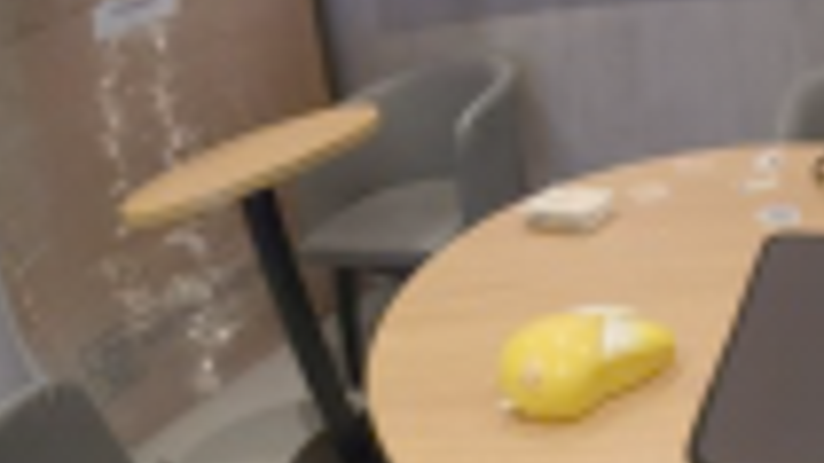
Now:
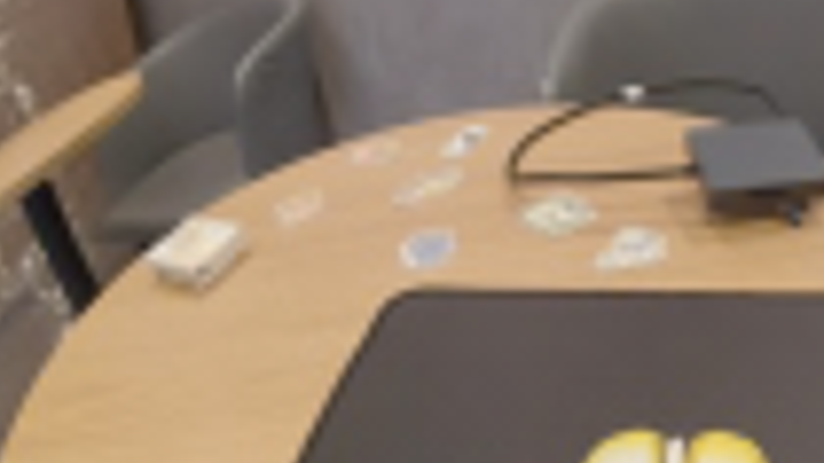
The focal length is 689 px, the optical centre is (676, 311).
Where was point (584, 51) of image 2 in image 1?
[801, 123]
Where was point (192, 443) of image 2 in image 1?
[629, 308]
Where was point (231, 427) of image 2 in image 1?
[664, 299]
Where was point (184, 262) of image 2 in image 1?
[568, 209]
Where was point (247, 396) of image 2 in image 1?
[669, 285]
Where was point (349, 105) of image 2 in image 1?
[547, 170]
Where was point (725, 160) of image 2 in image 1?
out of view
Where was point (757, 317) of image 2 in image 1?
out of view
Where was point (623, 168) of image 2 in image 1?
out of view
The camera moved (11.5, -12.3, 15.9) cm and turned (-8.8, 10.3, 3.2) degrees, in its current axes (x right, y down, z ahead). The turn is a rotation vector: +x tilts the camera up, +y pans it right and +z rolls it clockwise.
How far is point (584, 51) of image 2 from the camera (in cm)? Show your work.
Same point in image 1: (801, 123)
Lens distortion: too large to triangulate
Estimated depth ≈ 89.0 cm
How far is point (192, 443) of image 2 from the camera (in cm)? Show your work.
Same point in image 1: (629, 308)
Lens distortion: too large to triangulate
Estimated depth ≈ 25.3 cm
